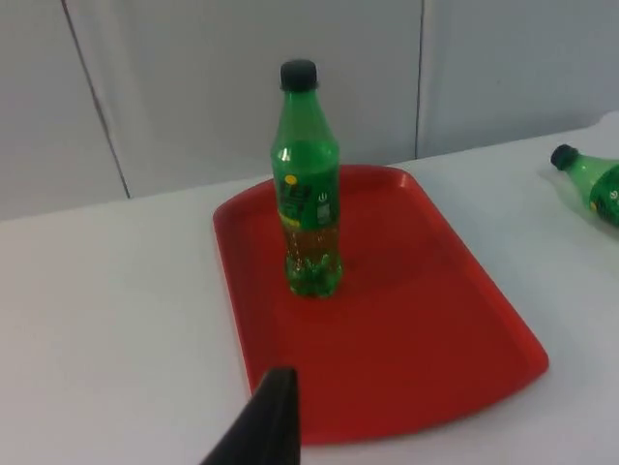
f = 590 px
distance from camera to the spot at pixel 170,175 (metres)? around 0.764 m
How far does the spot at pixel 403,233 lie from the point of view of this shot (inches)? around 26.6 in
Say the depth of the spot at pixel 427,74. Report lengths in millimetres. around 763 mm
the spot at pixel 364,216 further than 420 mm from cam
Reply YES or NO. YES
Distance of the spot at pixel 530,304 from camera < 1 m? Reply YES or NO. YES
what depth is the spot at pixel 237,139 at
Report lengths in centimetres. around 75.5 cm
